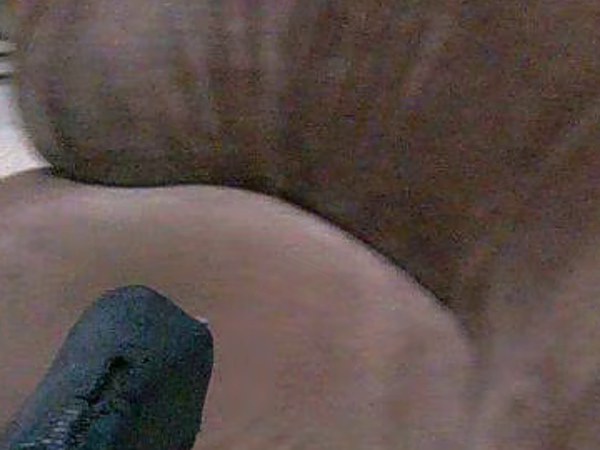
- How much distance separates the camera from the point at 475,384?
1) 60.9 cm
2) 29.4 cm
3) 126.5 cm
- 1) 60.9 cm
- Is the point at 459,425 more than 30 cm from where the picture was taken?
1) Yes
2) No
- 1) Yes
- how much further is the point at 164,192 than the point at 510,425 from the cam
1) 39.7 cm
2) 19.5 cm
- 1) 39.7 cm
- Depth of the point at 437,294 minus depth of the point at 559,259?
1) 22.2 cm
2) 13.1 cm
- 1) 22.2 cm
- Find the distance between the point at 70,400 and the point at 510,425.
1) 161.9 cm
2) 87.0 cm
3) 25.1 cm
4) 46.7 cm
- 4) 46.7 cm
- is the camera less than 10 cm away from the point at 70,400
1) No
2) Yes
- 2) Yes
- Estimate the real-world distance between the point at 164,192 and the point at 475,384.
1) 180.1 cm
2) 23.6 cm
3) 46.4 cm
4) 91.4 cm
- 3) 46.4 cm
